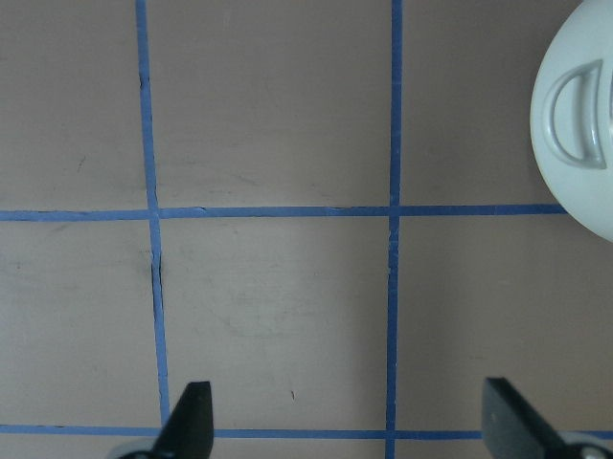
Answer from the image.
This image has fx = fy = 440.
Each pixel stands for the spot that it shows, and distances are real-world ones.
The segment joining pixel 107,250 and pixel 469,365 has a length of 38.6 centimeters.
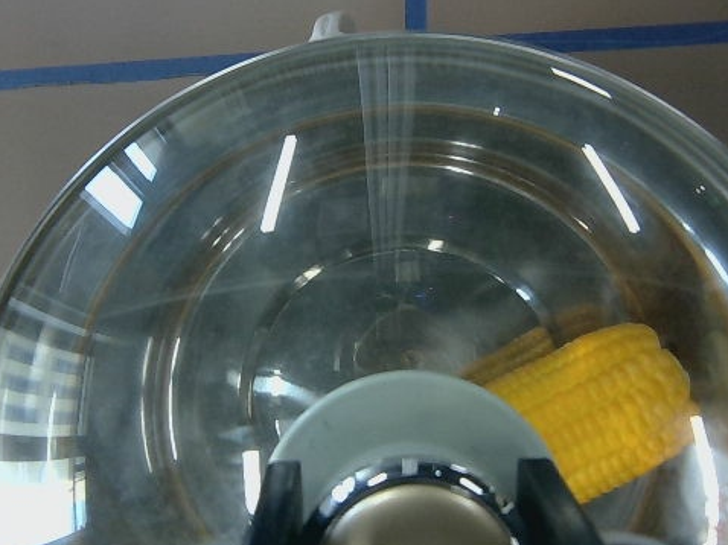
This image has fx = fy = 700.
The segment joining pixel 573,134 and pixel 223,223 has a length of 11.7 centimeters.
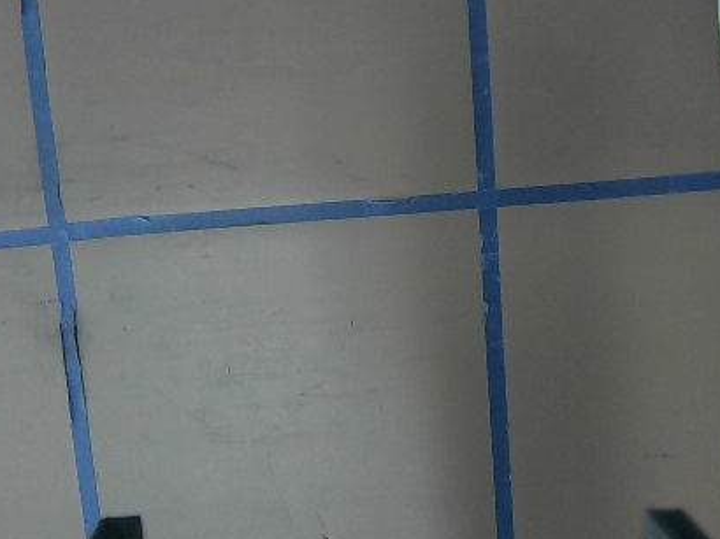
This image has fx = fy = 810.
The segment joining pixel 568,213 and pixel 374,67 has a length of 13.0 centimeters.
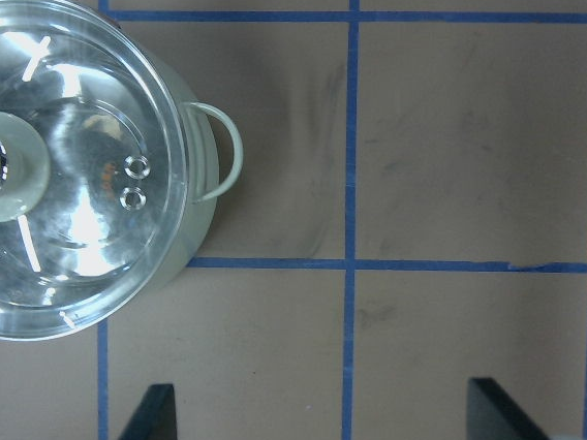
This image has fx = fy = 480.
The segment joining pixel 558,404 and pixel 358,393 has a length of 19.6 centimeters.
